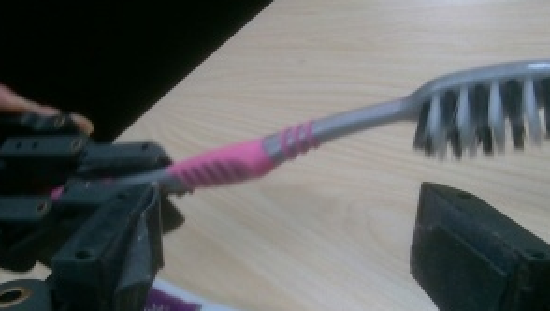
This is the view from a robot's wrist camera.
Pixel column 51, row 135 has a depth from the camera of 175 millimeters.
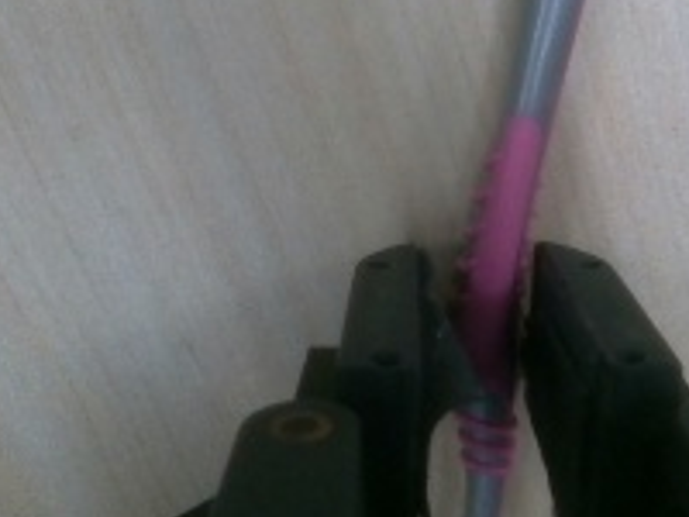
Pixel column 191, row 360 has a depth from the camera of 125 millimeters.
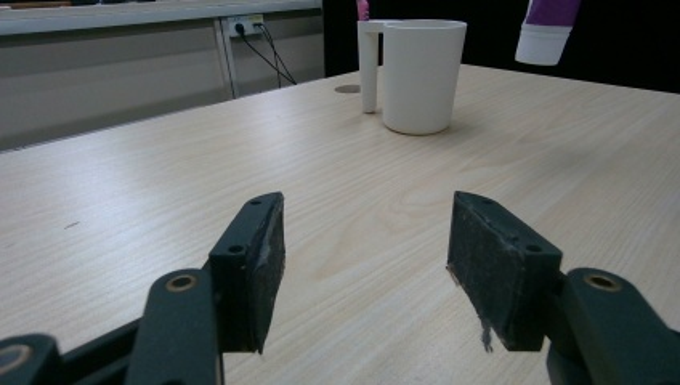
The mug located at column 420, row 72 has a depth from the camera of 308 millimeters.
